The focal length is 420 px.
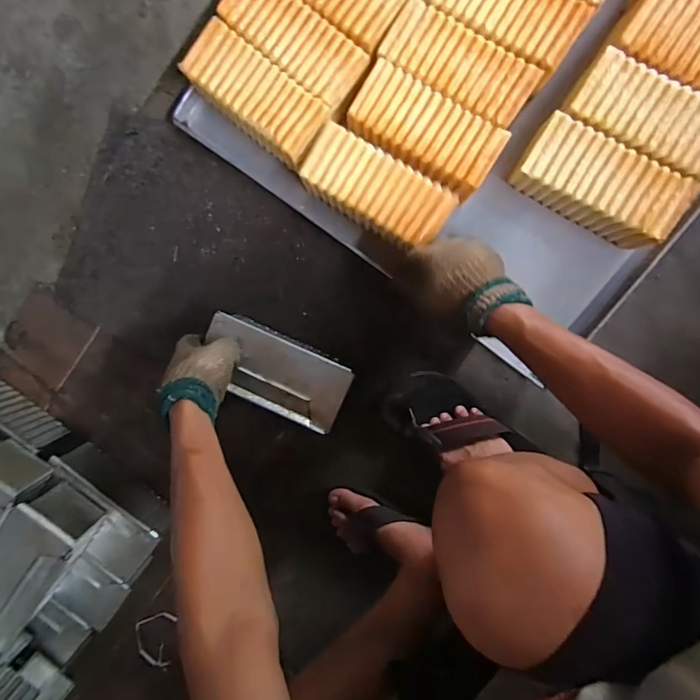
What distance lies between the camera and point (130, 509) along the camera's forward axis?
2.044 ft

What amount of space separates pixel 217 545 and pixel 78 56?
736mm

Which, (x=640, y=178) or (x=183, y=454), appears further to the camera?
(x=640, y=178)

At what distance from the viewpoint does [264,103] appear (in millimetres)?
517

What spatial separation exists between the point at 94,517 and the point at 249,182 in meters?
0.549

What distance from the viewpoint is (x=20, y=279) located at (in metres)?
0.660

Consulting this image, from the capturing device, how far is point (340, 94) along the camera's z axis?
513 millimetres

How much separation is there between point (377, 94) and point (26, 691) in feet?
2.945

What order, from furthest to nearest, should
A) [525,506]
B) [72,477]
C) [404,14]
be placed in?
[72,477], [404,14], [525,506]

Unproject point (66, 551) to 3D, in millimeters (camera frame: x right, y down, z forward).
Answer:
(-371, 261, 540)

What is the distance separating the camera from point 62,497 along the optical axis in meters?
0.608

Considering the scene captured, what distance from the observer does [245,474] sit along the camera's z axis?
66.6 cm

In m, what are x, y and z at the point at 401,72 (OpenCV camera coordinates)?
(0.063, -0.345, 0.508)

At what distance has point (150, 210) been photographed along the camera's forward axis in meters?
0.617

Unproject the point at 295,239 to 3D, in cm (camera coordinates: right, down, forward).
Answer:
(-8.4, -16.7, 61.7)

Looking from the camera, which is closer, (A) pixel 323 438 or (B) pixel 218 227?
(B) pixel 218 227

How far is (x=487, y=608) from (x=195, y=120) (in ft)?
2.168

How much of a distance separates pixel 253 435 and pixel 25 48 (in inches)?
27.98

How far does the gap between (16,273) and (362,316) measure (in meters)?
0.580

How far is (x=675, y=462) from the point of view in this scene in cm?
34.1

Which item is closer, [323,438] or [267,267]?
[267,267]

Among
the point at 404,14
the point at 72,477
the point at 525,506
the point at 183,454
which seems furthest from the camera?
the point at 72,477

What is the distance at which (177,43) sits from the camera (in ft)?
1.942
